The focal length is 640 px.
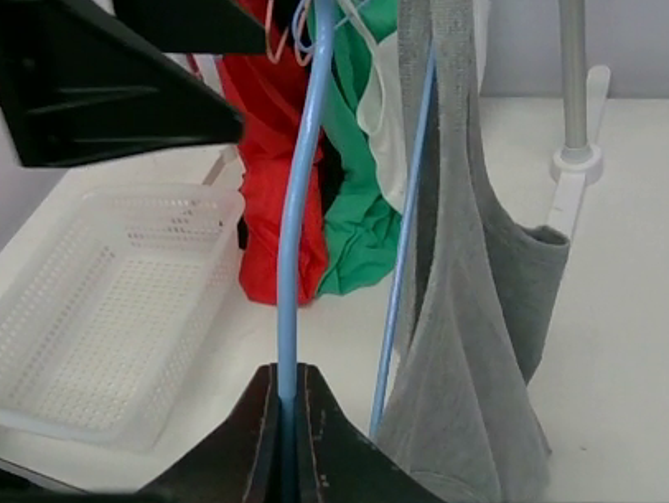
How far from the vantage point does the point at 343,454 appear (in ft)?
0.29

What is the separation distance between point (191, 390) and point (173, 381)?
0.04 metres

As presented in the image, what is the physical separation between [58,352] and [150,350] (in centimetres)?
13.2

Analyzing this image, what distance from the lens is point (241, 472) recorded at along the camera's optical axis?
0.08 m

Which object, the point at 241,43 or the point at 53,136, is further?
the point at 241,43

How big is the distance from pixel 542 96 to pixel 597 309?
0.39m

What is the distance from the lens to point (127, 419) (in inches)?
23.86

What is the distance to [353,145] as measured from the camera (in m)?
0.72

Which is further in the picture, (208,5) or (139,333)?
(139,333)

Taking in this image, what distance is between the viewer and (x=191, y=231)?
0.84 m

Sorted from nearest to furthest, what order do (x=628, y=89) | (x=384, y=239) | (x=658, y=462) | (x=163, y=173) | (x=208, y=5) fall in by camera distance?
(x=208, y=5) → (x=658, y=462) → (x=384, y=239) → (x=628, y=89) → (x=163, y=173)

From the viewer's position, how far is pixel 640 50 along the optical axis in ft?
2.90

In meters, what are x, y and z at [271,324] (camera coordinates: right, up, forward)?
(-0.077, -0.088, 0.766)

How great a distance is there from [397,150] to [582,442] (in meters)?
0.34

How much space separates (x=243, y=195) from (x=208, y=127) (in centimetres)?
59.8

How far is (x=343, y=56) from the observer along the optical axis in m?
0.66

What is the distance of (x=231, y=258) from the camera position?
2.531ft

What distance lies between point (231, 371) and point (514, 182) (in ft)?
1.41

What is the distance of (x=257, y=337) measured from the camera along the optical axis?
2.480 feet

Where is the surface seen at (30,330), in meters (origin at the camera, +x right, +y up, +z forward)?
(-0.381, -0.099, 0.775)

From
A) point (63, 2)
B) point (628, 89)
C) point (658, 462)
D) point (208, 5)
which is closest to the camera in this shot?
point (63, 2)

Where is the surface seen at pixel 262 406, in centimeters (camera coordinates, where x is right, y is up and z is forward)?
(-1.3, -2.7, 11.0)

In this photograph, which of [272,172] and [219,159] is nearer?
[272,172]
